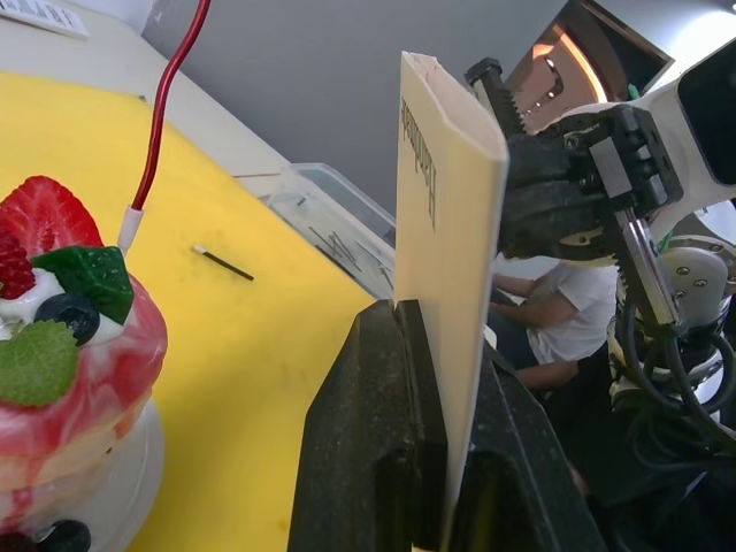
### Camera-to-spot at pixel (424, 147) range, in cm? Number only.
7.3

### Estimate the real-world distance between the spot at pixel (31, 273) and the spot at pixel (424, 147). (in cm) Number only.
10.6

### Is the spot at pixel (703, 98) less than 30cm out from the lens?
yep

### Give the depth of the spot at pixel (31, 273) relative to the camera. (in cm) Number only.
11.4

### How distant is the spot at pixel (55, 35) from the spot at pixel (97, 284), in cm? Number only.
58.9

